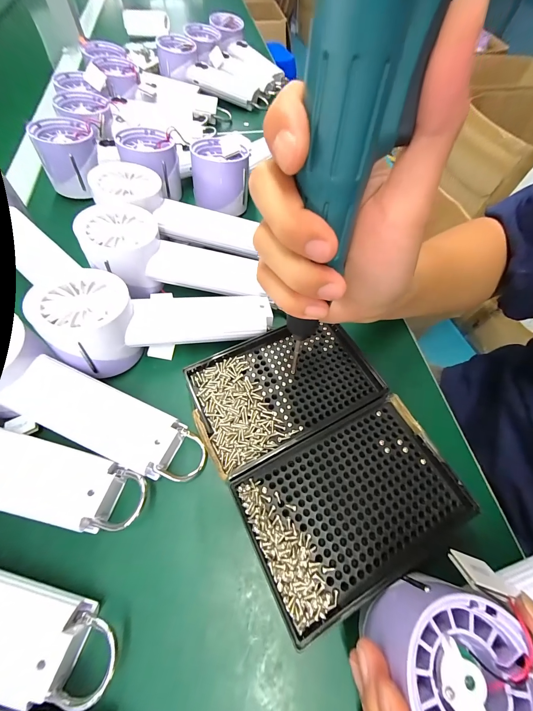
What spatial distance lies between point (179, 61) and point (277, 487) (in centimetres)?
62.5

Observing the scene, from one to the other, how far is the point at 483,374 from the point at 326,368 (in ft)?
0.92

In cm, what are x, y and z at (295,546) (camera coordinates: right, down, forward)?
(1.8, 11.7, 16.5)

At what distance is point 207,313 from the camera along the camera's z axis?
232 millimetres

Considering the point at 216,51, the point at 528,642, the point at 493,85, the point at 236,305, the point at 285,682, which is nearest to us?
the point at 528,642

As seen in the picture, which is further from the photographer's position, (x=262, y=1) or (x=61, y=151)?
(x=262, y=1)

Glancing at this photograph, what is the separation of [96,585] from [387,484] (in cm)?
19.8

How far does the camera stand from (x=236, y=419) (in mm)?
199

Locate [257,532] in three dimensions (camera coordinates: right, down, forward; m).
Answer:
(-0.006, 0.107, 0.165)

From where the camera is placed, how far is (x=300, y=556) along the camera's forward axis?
0.16m

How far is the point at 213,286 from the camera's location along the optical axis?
252mm

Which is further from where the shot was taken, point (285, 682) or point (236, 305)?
point (236, 305)

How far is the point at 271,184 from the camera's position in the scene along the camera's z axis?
0.391 feet

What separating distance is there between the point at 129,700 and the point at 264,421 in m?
0.17

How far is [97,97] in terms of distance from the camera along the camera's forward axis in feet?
1.13

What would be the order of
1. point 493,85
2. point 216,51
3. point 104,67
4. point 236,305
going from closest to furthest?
1. point 236,305
2. point 104,67
3. point 216,51
4. point 493,85

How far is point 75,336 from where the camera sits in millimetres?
181

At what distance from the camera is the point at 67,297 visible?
19.5cm

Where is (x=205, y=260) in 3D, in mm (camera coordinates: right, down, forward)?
(-59, -91, 258)

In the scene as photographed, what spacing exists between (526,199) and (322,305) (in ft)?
0.86

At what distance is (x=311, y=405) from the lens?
21.1 centimetres

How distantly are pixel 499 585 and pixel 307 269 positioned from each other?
0.606 feet

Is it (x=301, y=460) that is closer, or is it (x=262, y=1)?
(x=301, y=460)
